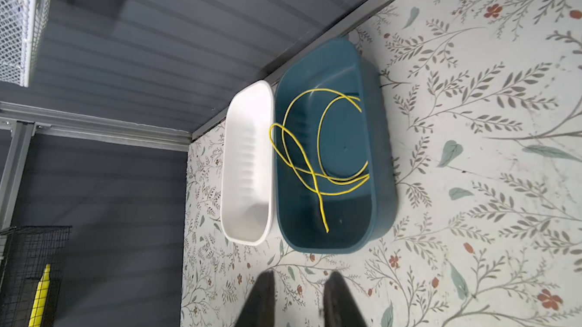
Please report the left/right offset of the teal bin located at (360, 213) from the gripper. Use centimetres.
8.1 right

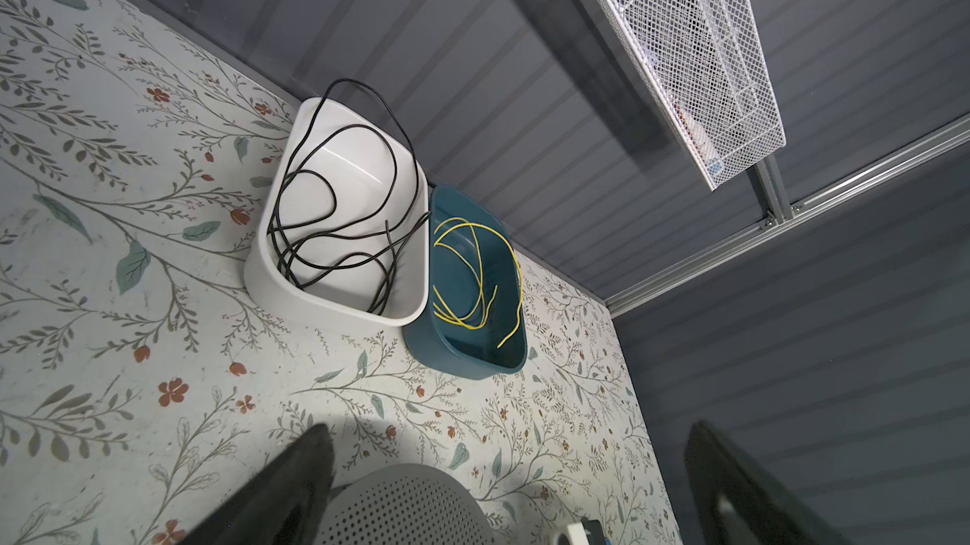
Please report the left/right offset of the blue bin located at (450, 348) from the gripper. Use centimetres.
5.8 left

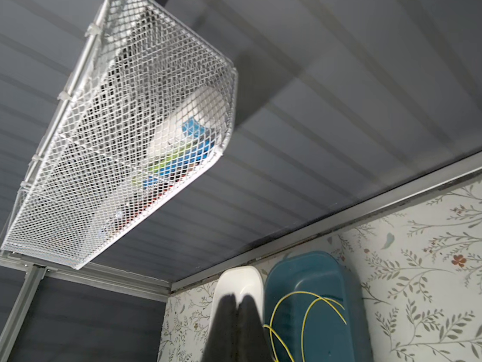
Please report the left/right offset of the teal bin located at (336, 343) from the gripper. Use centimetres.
15.2 right

